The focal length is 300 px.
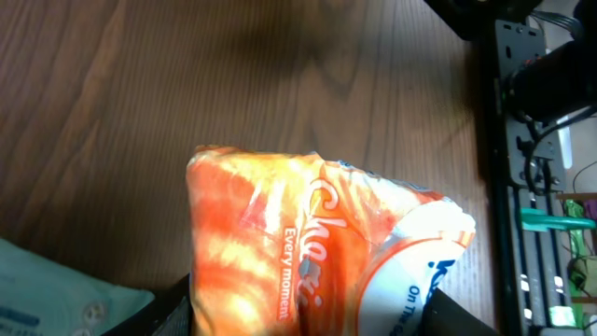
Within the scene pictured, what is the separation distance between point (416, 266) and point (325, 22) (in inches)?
12.62

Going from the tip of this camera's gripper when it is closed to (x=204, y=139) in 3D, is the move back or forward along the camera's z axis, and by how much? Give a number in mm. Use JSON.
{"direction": "forward", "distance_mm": 174}

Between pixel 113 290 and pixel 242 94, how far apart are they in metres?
0.193

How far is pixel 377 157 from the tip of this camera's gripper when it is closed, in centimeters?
22.6

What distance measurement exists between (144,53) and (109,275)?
7.64 inches

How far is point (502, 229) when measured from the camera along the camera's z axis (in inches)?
11.84

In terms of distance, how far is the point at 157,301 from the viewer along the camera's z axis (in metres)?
0.065

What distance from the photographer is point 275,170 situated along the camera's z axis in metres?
0.071

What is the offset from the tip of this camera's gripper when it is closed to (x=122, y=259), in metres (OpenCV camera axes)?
(-0.136, 0.036, 0.137)

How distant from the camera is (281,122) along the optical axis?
29.0 cm

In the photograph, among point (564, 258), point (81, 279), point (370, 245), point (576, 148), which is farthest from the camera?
point (576, 148)

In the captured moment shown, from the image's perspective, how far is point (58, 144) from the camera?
242 mm

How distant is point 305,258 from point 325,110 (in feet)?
0.806

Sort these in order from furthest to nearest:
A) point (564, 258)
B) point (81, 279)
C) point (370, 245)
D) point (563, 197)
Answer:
point (563, 197), point (564, 258), point (81, 279), point (370, 245)

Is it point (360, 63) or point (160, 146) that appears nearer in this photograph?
point (160, 146)

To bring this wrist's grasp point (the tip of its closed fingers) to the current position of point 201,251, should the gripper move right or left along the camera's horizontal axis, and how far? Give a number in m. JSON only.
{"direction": "left", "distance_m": 0.022}

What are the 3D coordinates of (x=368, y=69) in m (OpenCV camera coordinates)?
(0.074, -0.107, 0.328)

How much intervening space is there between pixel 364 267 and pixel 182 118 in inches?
9.59

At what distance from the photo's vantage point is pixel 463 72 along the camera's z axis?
0.357m

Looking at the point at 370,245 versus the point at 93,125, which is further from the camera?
the point at 93,125

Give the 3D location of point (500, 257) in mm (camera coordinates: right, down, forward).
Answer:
(199, 88, 298)

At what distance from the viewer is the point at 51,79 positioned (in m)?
0.254

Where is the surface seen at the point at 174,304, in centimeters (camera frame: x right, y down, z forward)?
(-2.7, 3.0, 6.5)

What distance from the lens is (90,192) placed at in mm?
239

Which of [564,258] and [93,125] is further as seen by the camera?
[564,258]

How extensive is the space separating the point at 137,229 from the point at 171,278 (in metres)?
0.048

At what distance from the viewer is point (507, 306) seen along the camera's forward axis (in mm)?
281
